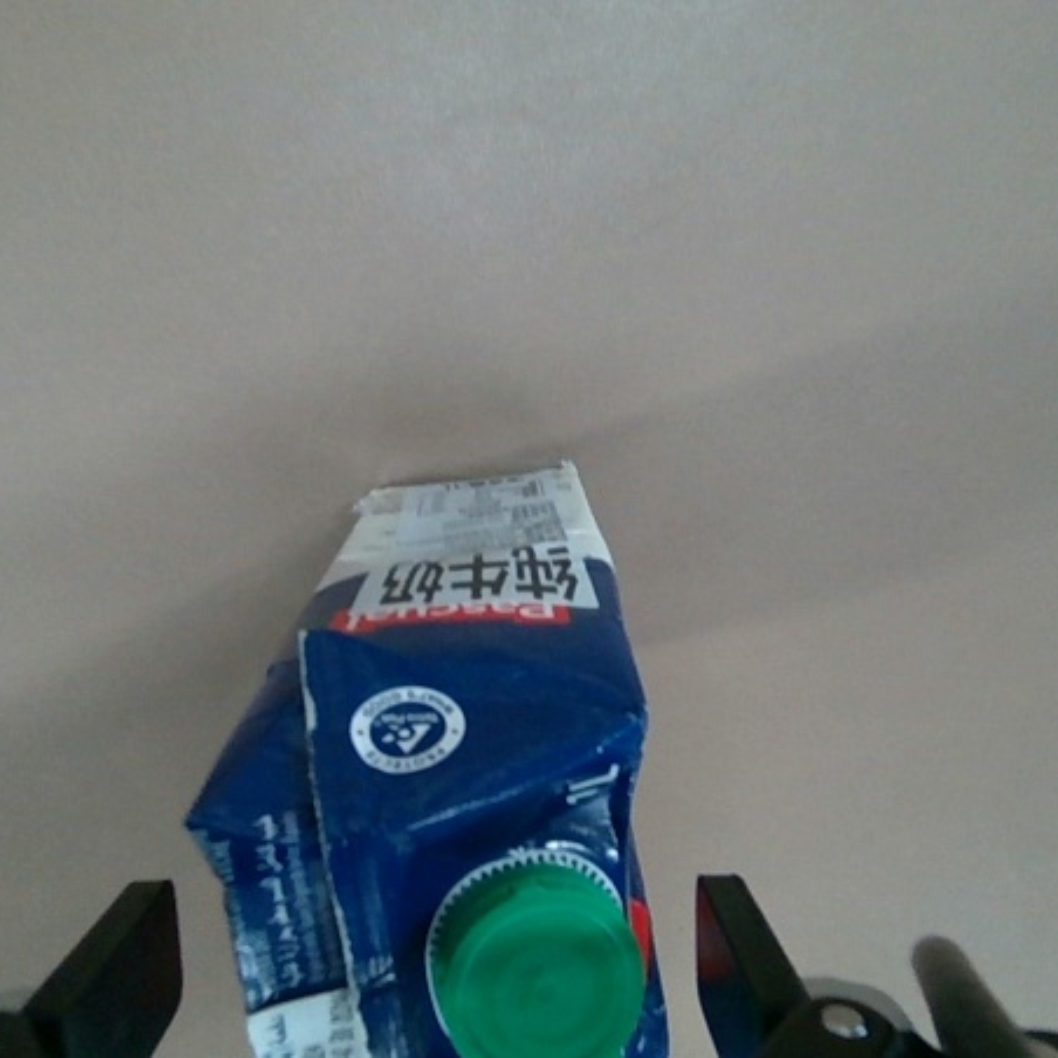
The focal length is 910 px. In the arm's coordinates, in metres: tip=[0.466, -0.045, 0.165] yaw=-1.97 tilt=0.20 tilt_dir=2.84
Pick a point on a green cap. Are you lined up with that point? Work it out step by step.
Green cap: at (534, 960)
Where the gripper would land: (437, 895)
Gap right in the image ≈ 0.016 m
Gap up in the image ≈ 0.014 m, ignoring height (the point only appears below the landing spot because of the viewpoint)
Image right, in the arm's axes = (cos(yaw), sin(yaw)) = (cos(-1.97), sin(-1.97)) = (-0.389, -0.921)
Image up, in the arm's axes = (-sin(yaw), cos(yaw)) = (0.921, -0.389)
Move = gap right × image right + gap up × image up = 0.016 × (-0.389, -0.921) + 0.014 × (0.921, -0.389) = (0.007, -0.020) m
Goal = tip + move = (0.466, -0.045) + (0.007, -0.020) = (0.473, -0.065) m
Distance to move = √(0.007² + (-0.020)²) = 0.021 m
Lined up (within 0.02 m)? 0.021 ≥ 0.02, so no
